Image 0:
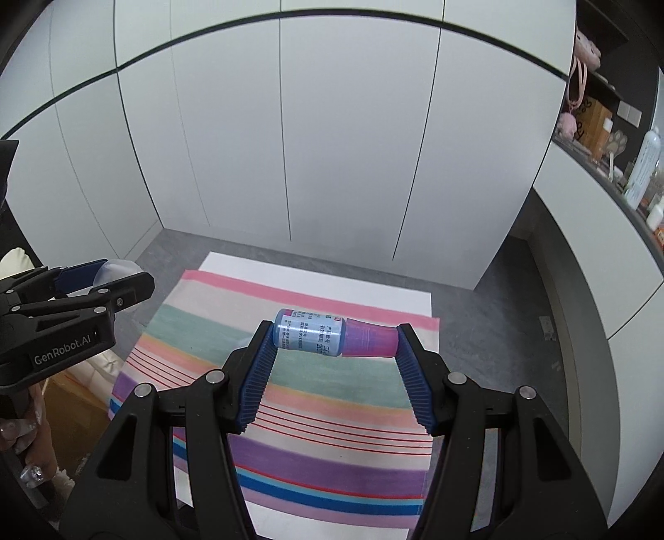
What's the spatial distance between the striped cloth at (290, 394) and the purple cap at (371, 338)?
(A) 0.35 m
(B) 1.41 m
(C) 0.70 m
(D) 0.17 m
(A) 0.35 m
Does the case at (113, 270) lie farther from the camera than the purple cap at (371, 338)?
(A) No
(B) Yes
(B) Yes
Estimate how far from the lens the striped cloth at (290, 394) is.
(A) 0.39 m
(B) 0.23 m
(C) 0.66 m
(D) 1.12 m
(A) 0.39 m
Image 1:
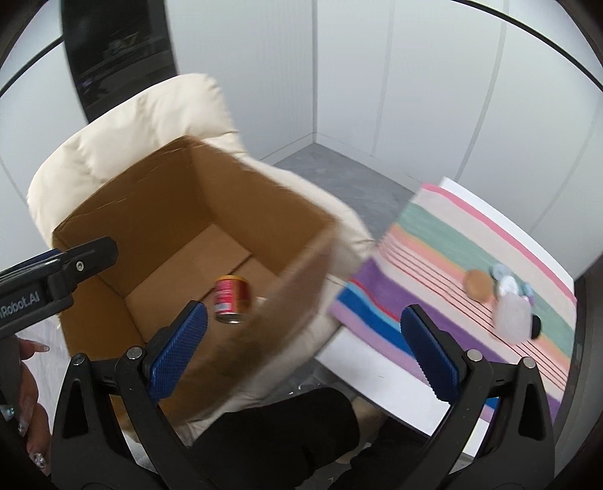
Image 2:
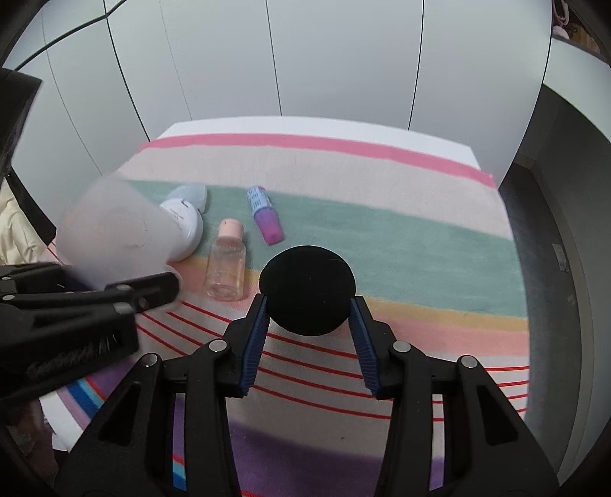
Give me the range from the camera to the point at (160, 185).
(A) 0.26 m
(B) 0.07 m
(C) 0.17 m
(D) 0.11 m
(A) 0.26 m
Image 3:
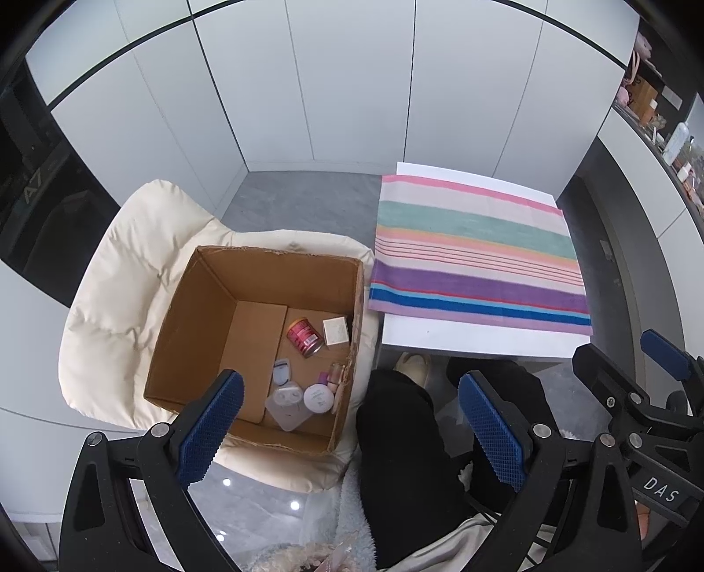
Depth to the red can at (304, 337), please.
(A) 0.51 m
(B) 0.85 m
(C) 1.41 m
(A) 0.51 m
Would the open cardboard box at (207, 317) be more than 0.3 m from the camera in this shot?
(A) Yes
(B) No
(A) Yes
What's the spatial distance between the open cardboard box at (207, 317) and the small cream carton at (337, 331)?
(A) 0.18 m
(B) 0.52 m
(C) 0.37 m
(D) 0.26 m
(D) 0.26 m
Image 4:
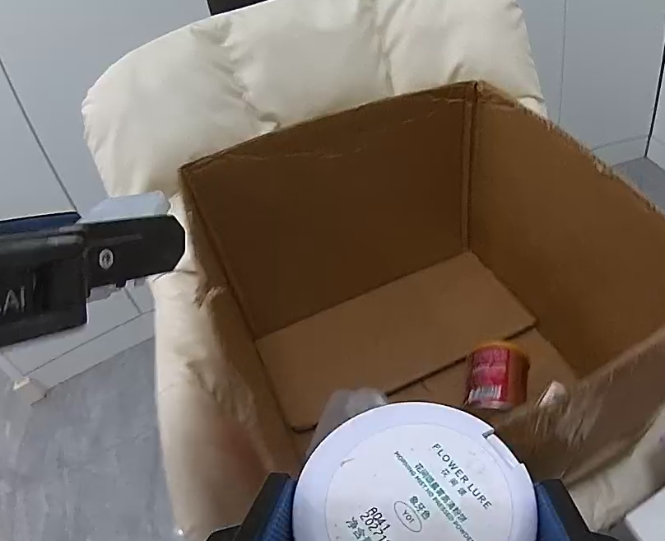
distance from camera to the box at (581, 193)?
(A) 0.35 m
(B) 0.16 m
(A) 0.35 m
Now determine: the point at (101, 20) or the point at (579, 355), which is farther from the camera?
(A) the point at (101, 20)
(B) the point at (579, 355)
(A) the point at (101, 20)
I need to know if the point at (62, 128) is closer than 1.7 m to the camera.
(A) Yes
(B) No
(A) Yes
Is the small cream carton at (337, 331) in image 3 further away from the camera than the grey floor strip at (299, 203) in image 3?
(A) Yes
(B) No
(B) No
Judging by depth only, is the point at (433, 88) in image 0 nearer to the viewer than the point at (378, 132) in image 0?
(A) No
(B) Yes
(B) Yes
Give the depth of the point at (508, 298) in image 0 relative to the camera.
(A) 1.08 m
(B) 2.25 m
(A) 1.08 m
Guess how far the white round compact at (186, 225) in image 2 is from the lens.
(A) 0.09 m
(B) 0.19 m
(B) 0.19 m
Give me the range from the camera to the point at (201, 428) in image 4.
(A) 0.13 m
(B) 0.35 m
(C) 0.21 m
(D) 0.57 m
(B) 0.35 m
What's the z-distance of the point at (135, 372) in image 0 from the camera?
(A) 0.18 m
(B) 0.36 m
(B) 0.36 m
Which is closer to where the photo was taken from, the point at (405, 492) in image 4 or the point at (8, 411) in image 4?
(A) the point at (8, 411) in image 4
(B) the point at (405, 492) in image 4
(B) the point at (405, 492) in image 4
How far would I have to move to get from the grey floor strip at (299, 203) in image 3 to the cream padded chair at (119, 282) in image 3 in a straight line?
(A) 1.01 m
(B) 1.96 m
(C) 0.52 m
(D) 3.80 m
(A) 1.01 m
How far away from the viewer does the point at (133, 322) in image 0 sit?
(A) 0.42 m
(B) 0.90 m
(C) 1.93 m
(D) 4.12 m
(B) 0.90 m
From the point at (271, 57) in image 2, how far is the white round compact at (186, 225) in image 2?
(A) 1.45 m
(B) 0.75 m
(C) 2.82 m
(B) 0.75 m
